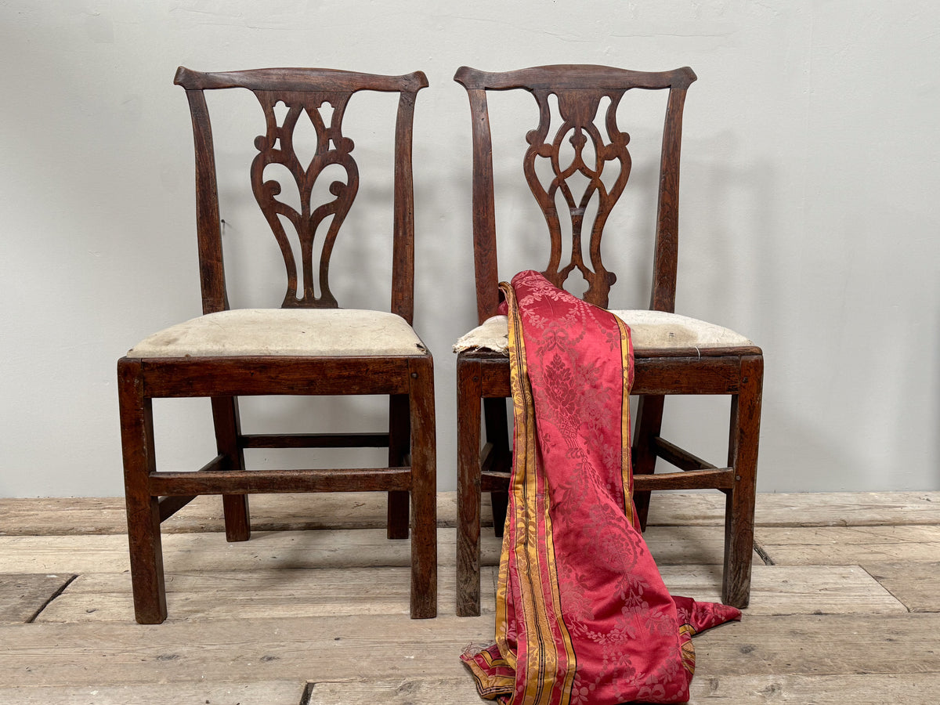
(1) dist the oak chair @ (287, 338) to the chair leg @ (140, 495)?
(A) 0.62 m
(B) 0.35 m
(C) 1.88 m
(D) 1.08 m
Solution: B
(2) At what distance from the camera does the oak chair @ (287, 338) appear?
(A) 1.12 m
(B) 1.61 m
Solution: B
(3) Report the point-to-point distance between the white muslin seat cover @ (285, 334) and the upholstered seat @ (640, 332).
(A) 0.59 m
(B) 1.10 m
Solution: A
